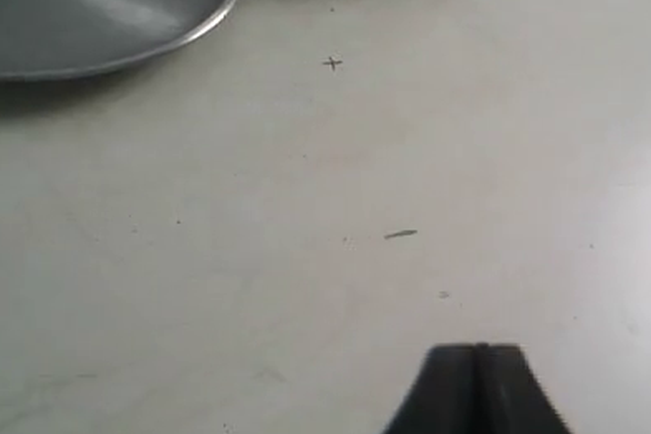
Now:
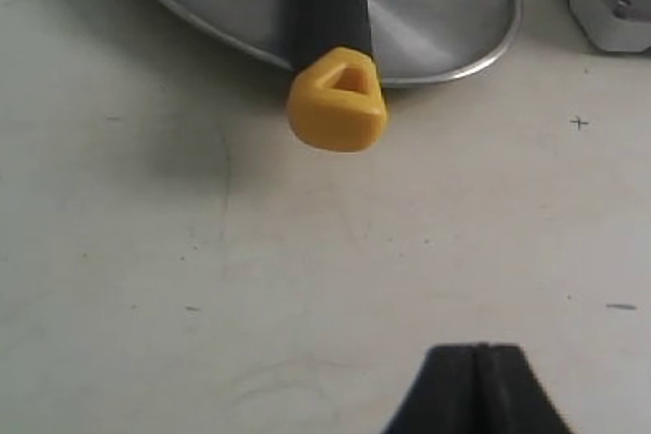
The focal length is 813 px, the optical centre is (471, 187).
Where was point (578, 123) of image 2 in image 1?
[332, 64]
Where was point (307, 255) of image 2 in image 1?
[36, 271]
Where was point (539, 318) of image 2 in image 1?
[314, 269]
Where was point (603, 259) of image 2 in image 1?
[375, 193]
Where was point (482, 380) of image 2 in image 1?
on the gripper
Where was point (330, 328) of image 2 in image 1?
[76, 340]
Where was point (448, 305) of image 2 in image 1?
[210, 281]
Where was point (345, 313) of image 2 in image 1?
[91, 320]
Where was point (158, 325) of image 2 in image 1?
out of view
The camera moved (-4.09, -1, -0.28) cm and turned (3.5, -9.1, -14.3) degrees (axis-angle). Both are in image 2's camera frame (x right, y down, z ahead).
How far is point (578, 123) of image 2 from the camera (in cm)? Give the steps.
Same point in image 1: (332, 64)
Lens distortion: small
Corrected for the turn = (332, 64) rotated by (-3.5, 9.1, 14.3) degrees = (490, 101)
Disparity in x = 490 - 578 = -88 px
Pixels from centre = 490 - 471 = 19 px
Depth = (focal length · move right - pixels from centre · move ahead) / disparity = (813 · (-4.09) - 19 · (-0.28)) / (-88) = (-3325.17 - (-5.32)) / (-88) = -3319.85 / (-88) = 37.7 cm
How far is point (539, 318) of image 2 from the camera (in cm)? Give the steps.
Same point in image 1: (314, 269)
Lens distortion: small
Corrected for the turn = (314, 269) rotated by (-3.5, 9.1, 14.3) degrees = (422, 292)
Disparity in x = 422 - 539 = -117 px
Pixels from centre = 422 - 471 = -49 px
Depth = (focal length · move right - pixels from centre · move ahead) / disparity = (813 · (-4.09) - (-49) · (-0.28)) / (-117) = (-3325.17 - 13.72) / (-117) = -3338.89 / (-117) = 28.5 cm
